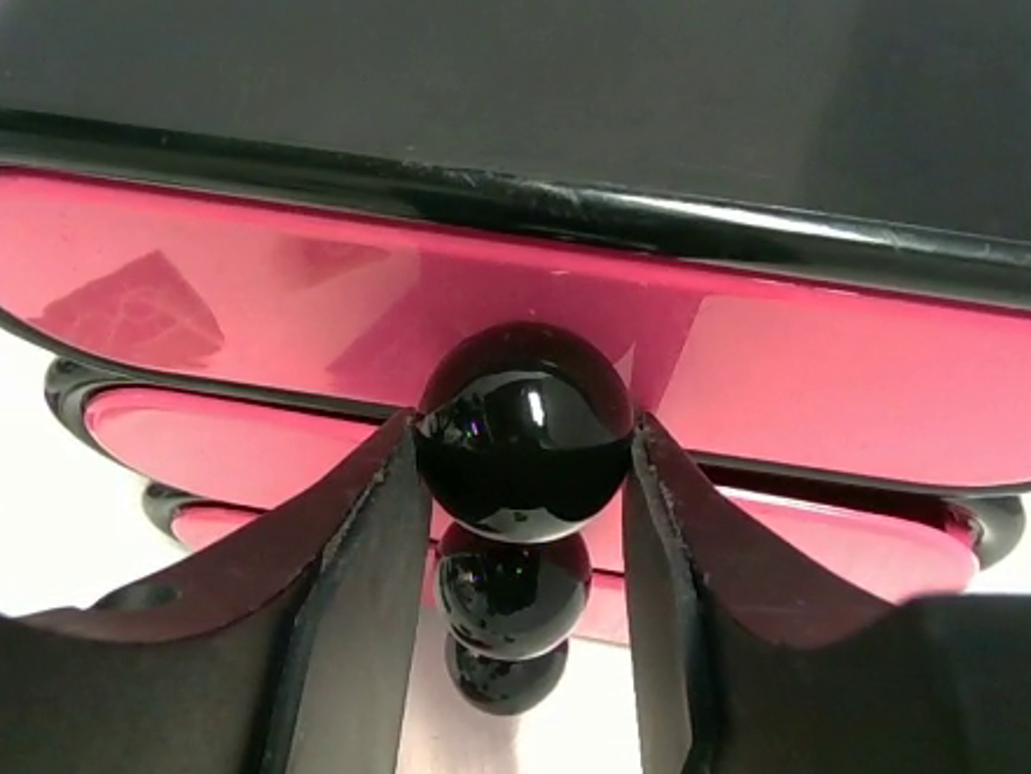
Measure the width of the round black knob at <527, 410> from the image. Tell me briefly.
Around 2.9 cm across.
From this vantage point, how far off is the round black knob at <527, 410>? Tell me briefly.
I'd estimate 12.0 cm.
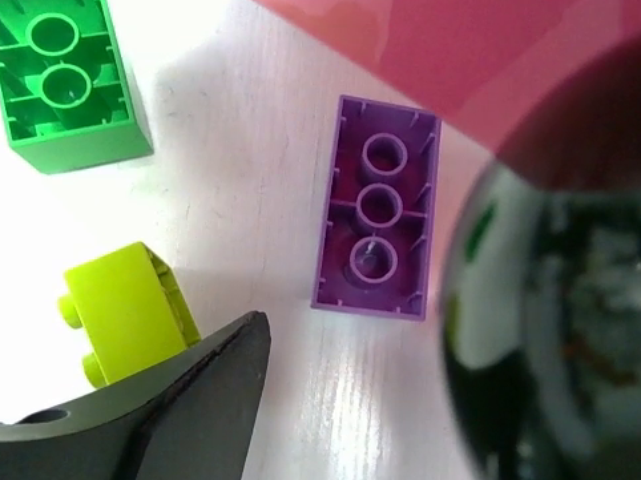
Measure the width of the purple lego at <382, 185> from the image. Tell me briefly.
Around 3.1 cm across.
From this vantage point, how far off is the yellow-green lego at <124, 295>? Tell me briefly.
I'd estimate 12.2 cm.
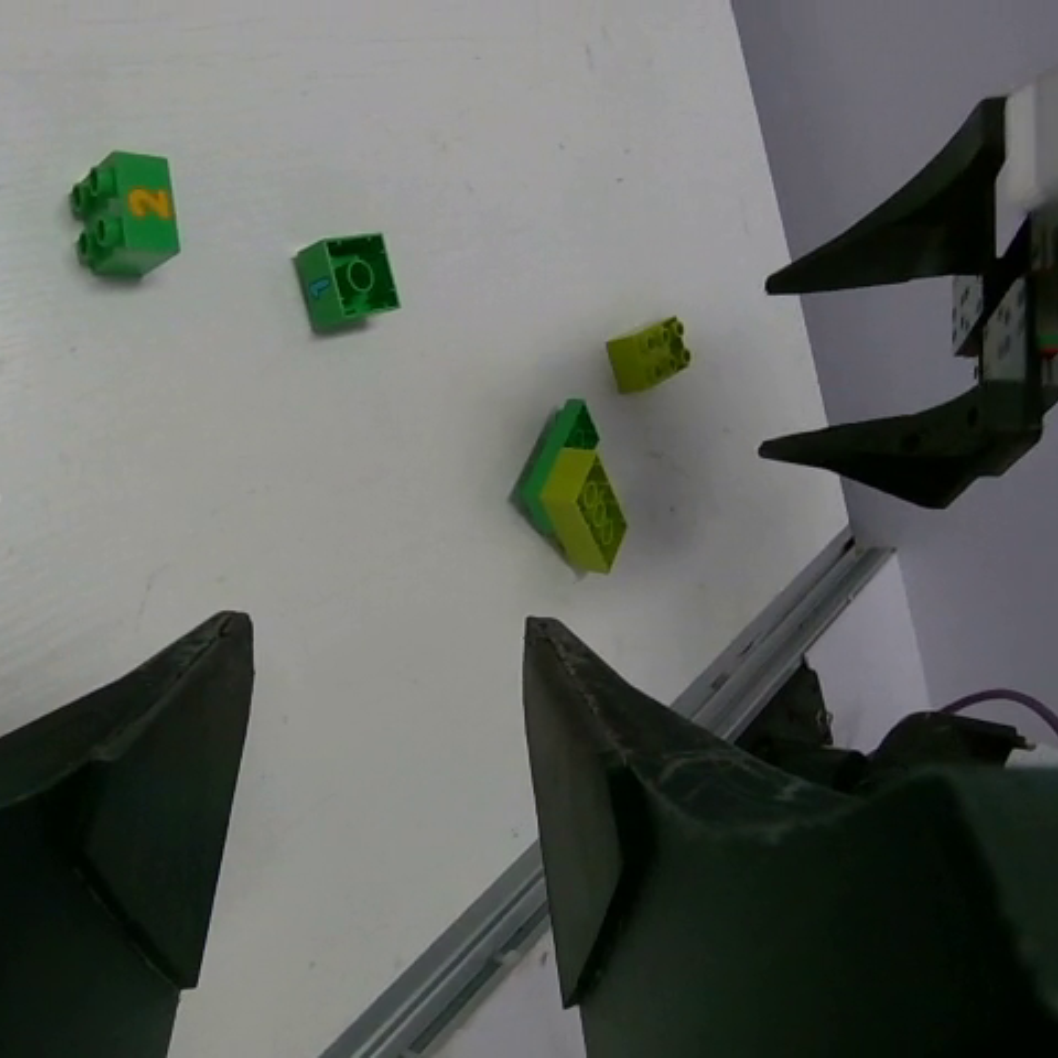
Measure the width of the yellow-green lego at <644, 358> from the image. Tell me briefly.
Around 3.2 cm across.
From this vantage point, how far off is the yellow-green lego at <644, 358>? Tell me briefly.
I'd estimate 48.2 cm.
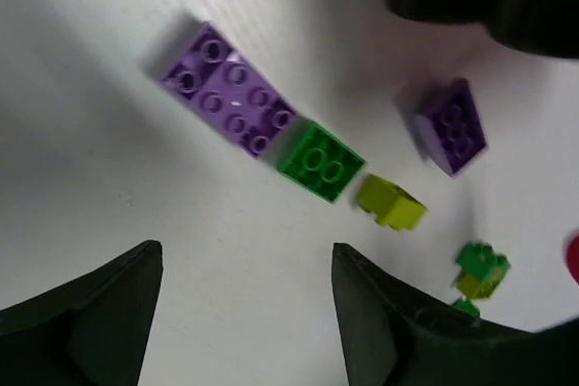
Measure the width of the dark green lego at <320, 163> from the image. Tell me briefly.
Around 3.1 cm across.
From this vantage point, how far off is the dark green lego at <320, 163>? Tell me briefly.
I'd estimate 22.0 cm.
